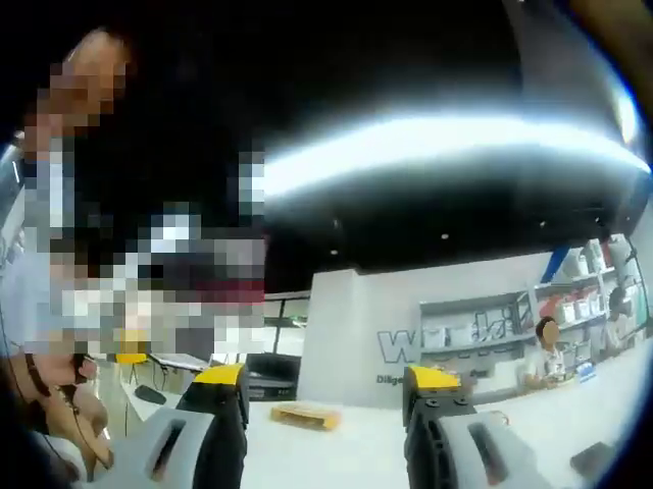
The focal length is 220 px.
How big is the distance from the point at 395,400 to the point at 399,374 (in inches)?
15.52

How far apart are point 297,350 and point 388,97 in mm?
3929

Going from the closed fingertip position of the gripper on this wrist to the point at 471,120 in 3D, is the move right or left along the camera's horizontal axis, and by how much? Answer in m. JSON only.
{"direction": "right", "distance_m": 1.204}

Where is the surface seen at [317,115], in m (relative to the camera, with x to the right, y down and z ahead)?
(-0.085, -1.435, 1.657)

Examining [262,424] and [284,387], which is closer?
[262,424]

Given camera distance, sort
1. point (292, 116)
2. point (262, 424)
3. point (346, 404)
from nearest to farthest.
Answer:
point (262, 424) < point (292, 116) < point (346, 404)

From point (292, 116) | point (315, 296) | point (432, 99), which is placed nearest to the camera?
point (432, 99)

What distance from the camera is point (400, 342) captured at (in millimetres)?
2852

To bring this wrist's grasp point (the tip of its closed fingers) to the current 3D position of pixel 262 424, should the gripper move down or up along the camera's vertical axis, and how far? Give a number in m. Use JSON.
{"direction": "down", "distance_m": 0.436}

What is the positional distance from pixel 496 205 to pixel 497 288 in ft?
4.287

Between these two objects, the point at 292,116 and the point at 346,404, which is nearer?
the point at 292,116

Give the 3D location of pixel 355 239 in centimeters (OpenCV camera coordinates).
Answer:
(43.2, -41.4, 319.9)

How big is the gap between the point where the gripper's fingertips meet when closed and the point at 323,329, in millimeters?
3339

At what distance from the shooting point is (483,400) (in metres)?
1.590

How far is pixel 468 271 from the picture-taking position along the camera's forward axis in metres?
2.926

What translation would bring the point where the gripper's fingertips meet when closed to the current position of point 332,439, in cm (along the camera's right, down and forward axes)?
(0.4, 43.5, 33.9)

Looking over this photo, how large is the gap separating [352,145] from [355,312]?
2.468 metres

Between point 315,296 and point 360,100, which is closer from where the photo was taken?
point 360,100

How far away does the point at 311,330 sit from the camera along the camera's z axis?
3.360 metres

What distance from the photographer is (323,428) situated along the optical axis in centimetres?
57.9

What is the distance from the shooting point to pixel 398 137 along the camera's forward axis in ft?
4.902

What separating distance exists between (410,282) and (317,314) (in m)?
1.591

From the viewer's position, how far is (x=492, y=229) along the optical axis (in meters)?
2.418

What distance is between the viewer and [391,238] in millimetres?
3048

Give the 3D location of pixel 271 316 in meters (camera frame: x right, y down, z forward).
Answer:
(-1.145, 1.023, 4.316)

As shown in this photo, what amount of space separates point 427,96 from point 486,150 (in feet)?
2.983

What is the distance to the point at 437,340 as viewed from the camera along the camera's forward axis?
2.112m
